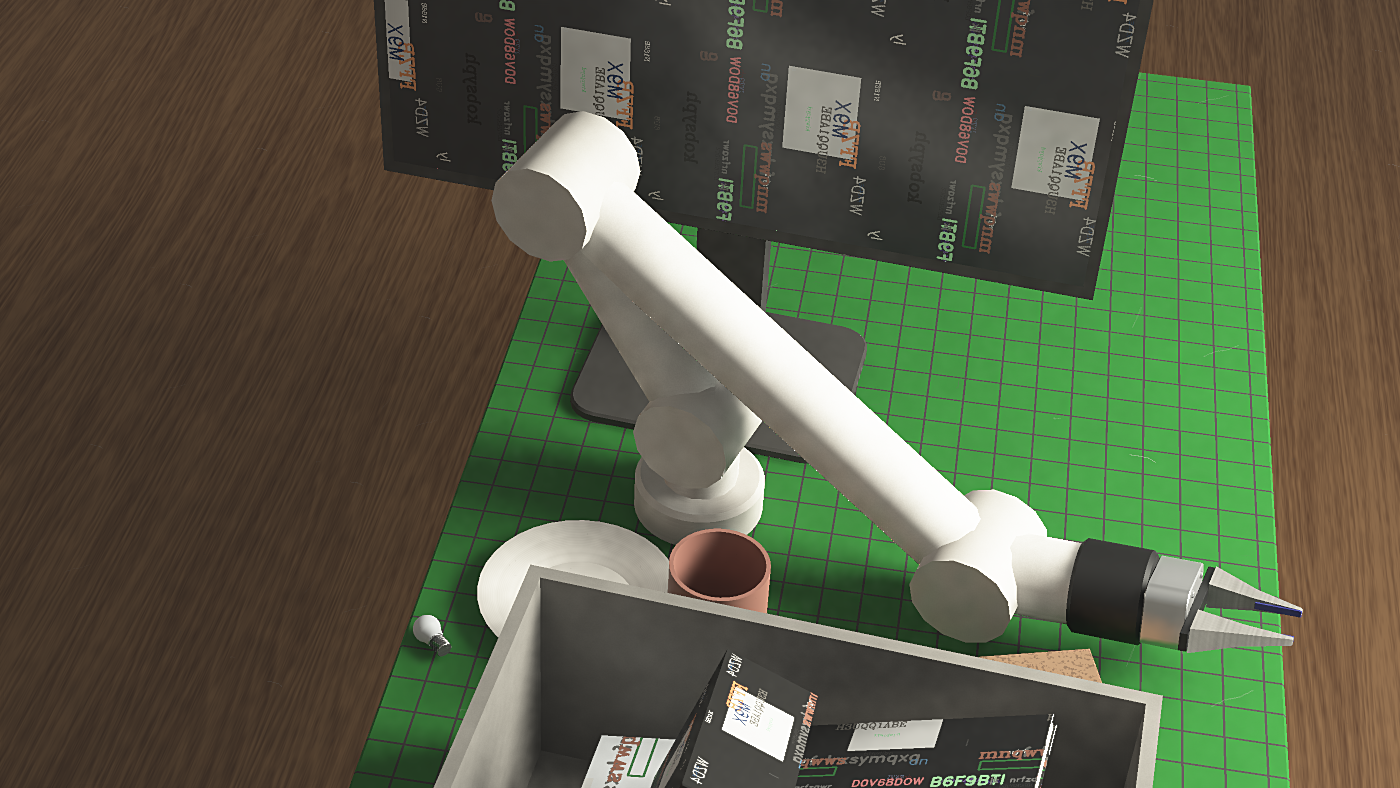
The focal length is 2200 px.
Along the camera's viewing axis, the bulb at 431,634 is 1.56 meters out.
Seen from the camera, the monitor at 793,132 lies at a depth of 1.63 meters.
Relative to the camera, the point at 64,653 sits at a depth of 2.65 meters.
A straight line from the bulb at 431,634 to the monitor at 793,132 would be 0.45 meters long.
The scene depth at the point at 571,448 is 1.73 meters.
